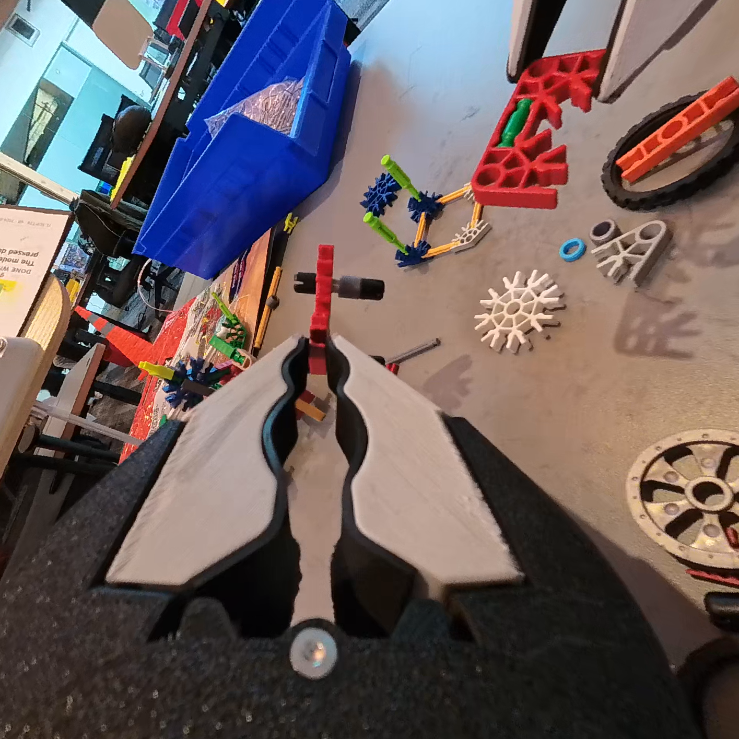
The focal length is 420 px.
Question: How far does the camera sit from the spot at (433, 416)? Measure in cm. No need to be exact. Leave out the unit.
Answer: 10

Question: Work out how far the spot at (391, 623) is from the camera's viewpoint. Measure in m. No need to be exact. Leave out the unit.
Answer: 0.07

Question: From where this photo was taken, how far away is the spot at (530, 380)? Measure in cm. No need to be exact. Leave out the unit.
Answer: 18

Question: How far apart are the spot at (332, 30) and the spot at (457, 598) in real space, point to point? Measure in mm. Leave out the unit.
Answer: 530

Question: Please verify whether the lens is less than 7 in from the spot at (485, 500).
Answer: Yes

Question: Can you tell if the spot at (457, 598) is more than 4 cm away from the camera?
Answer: Yes

